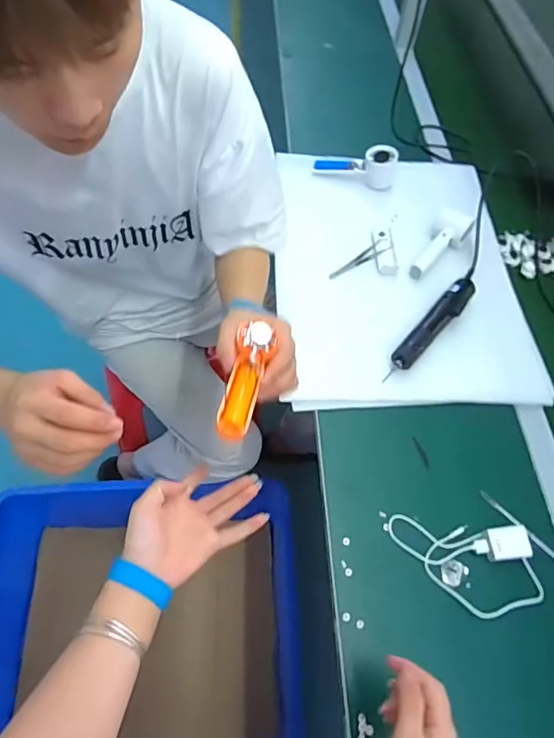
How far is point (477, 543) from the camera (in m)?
0.59
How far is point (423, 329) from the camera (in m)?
0.75
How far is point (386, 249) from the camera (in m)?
0.85
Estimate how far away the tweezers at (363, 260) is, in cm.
83.8
